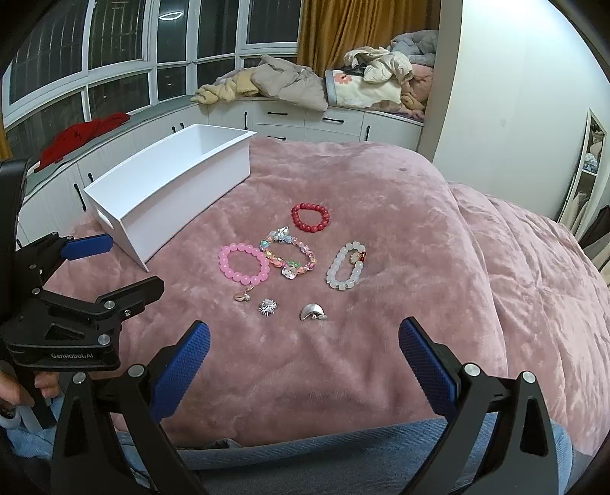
(1) Camera-to-spot at (206, 115) range? Reply in plain English.
Solution: The spot at (206, 115) sits about 134.5cm away.
(2) Camera-to-spot at (203, 73) range? Reply in plain English.
Solution: The spot at (203, 73) sits about 163.4cm away.
(3) Camera-to-spot at (134, 328) range? Reply in plain English.
Solution: The spot at (134, 328) sits about 21.7cm away.
(4) Camera-to-spot at (206, 338) range? Reply in plain English.
Solution: The spot at (206, 338) sits about 10.1cm away.
(5) Camera-to-spot at (350, 308) range? Reply in plain English.
Solution: The spot at (350, 308) sits about 25.2cm away.
(6) Camera-to-spot at (259, 114) range? Reply in plain English.
Solution: The spot at (259, 114) sits about 131.5cm away.
(7) Give me the direct distance from the spot at (259, 114) to the spot at (206, 338). Reply in plain English.
Solution: Around 156.3cm, point to point.
